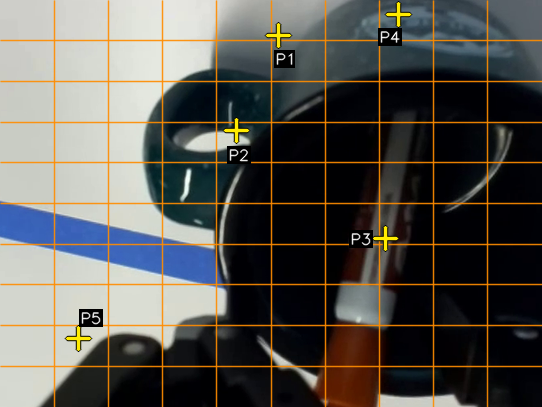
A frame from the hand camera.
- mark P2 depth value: 21.5 centimetres
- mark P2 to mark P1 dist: 3.9 centimetres
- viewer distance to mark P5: 32.9 centimetres
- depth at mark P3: 17.4 centimetres
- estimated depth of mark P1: 22.1 centimetres
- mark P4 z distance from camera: 17.6 centimetres
